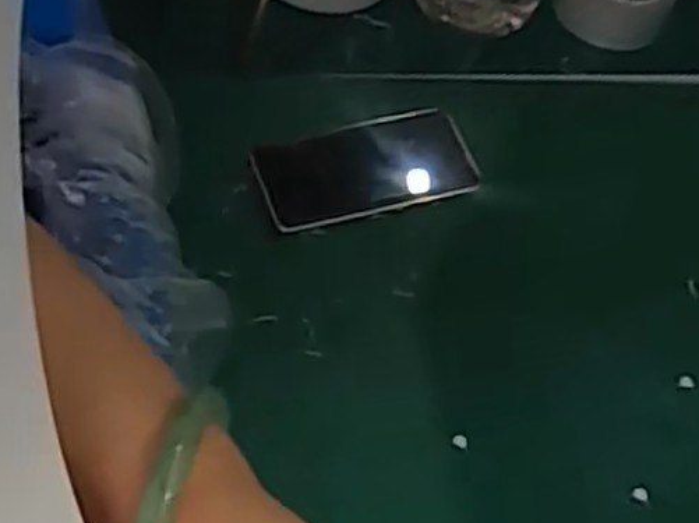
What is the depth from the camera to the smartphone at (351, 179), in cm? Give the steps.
Edges: (262, 194), (467, 146)
Actual span across the view ~ 15.9 cm
Apparent span = sqrt((467 - 262)**2 + (194 - 146)**2) = 211 px
Focal length ~ 1000 px
Distance from the camera = focal length * actual span / apparent span = 1000 * 15.9 / 211 = 75.4 cm
